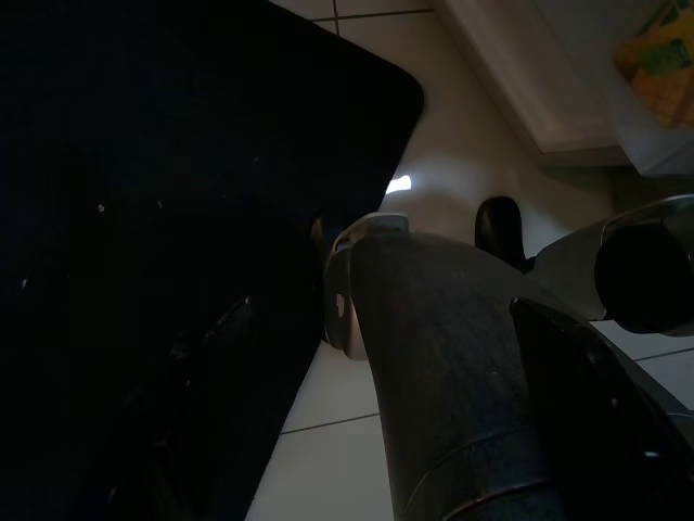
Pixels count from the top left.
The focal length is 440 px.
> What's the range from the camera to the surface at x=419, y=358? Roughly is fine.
5in
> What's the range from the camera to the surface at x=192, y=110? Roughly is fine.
22in
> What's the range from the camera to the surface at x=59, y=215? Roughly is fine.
21in
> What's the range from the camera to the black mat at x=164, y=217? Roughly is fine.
22in
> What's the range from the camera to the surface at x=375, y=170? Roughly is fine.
24in
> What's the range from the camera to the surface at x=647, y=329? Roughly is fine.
13in
